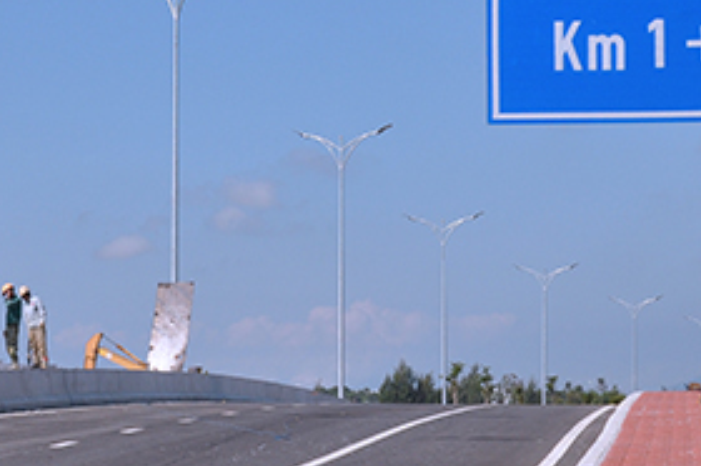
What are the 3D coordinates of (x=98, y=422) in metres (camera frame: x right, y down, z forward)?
(-4.16, 3.13, 27.24)

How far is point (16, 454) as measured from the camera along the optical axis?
20429mm

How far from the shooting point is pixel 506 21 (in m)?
5.47

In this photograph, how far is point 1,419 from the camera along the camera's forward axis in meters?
29.1

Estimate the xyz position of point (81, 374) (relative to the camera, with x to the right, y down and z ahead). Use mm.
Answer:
(-6203, 3268, 37966)

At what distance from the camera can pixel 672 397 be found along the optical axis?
111 feet

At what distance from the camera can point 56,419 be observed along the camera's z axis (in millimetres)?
28540

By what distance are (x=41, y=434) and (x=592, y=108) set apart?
65.2 feet

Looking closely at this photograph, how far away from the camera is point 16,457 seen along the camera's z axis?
20043mm

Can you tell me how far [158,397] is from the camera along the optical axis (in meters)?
42.9

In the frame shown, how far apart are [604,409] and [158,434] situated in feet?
35.7

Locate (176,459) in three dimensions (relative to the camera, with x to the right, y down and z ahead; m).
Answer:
(-2.06, 2.68, 19.55)

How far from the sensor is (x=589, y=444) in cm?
2192

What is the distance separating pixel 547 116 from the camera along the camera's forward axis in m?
5.44
